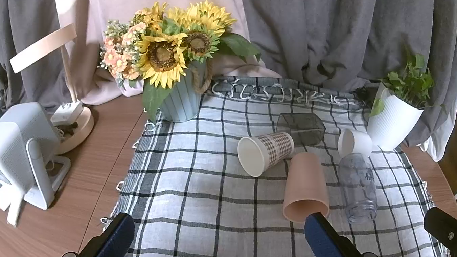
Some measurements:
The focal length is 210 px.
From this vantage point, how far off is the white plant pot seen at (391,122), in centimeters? 37.5 centimeters
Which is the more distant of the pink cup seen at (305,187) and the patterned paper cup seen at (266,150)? the patterned paper cup
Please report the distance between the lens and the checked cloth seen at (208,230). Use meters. 0.313 meters
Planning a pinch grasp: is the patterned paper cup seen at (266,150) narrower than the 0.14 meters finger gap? yes
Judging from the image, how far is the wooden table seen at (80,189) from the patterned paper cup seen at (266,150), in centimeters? 38.2 centimeters
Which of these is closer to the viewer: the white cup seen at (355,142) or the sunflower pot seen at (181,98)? the white cup
